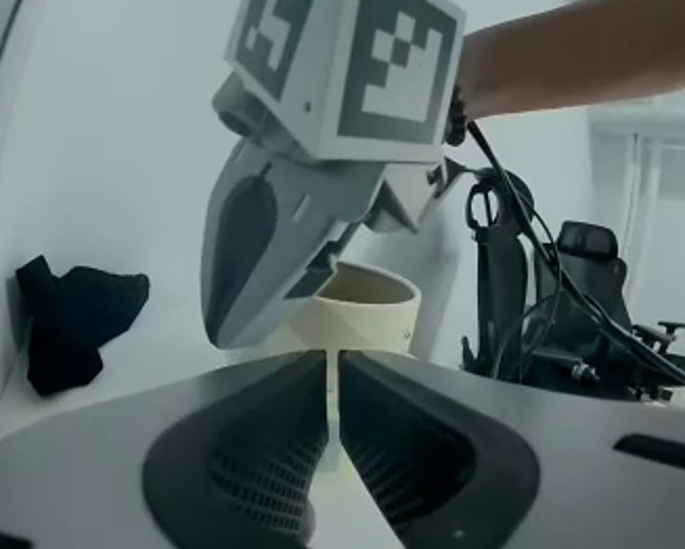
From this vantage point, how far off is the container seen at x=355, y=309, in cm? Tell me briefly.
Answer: The estimated depth of the container seen at x=355, y=309 from the camera is 25cm.
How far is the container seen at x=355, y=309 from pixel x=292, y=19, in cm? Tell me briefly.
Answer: Measured point to point, the container seen at x=355, y=309 and pixel x=292, y=19 are 20cm apart.
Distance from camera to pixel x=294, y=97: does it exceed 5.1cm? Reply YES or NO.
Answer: YES
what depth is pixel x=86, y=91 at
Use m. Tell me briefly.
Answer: Looking through the camera, pixel x=86, y=91 is about 0.38m away.
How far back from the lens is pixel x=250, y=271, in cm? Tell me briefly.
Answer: The distance between the lens and pixel x=250, y=271 is 15cm.
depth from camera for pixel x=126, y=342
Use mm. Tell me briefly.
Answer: The distance between the lens and pixel x=126, y=342 is 421mm.
